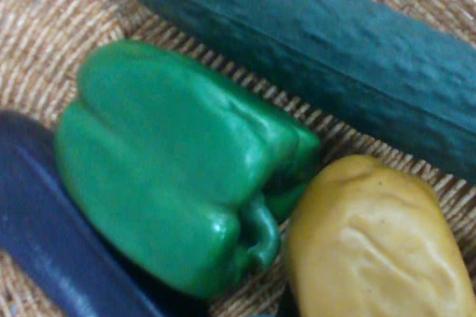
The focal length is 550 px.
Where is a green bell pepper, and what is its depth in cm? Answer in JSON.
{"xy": [176, 160], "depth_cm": 17.2}
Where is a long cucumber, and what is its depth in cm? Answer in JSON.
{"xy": [424, 76], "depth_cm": 16.3}
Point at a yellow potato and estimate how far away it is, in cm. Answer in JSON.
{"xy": [382, 278], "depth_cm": 13.3}
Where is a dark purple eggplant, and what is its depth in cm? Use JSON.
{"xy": [49, 234], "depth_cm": 19.2}
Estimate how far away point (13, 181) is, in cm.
19.5
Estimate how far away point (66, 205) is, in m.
0.19
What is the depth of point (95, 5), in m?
0.23
